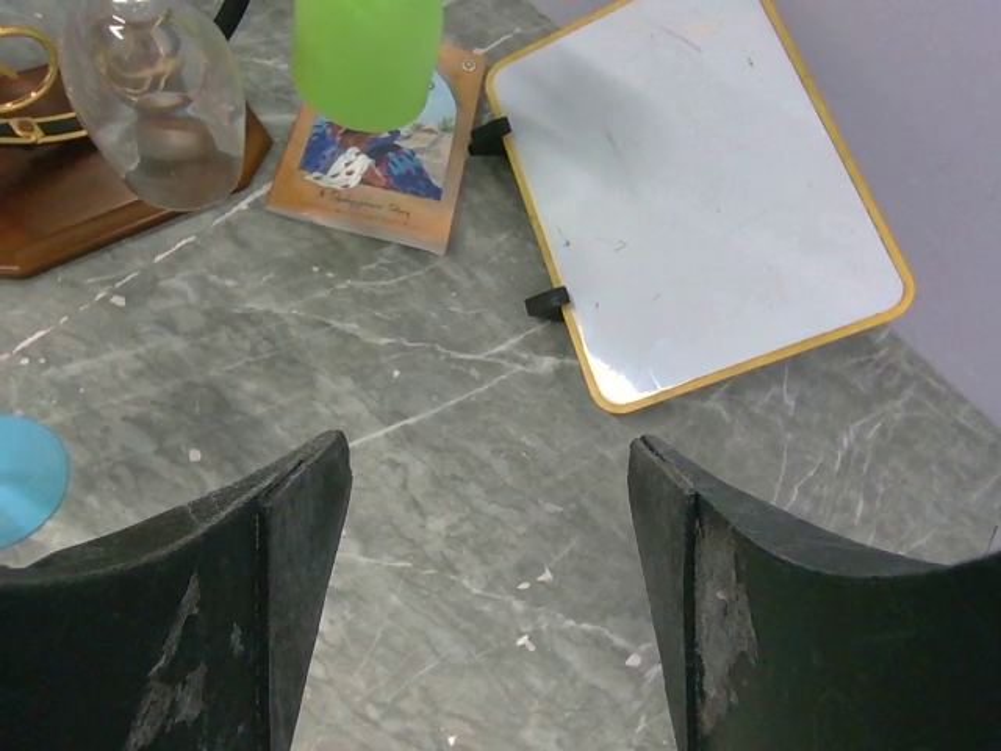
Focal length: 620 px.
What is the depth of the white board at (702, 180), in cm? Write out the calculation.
Physical span ≈ 20.8 cm
Edges: (541, 237), (836, 134)
Apparent span = √((836 - 541)² + (237 - 134)²) = 312 px
Distance from the camera = focal length × physical span / apparent span = 620 × 20.8 / 312 = 41.3 cm
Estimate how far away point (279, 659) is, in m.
0.102
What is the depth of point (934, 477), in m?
0.510
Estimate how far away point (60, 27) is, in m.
0.435
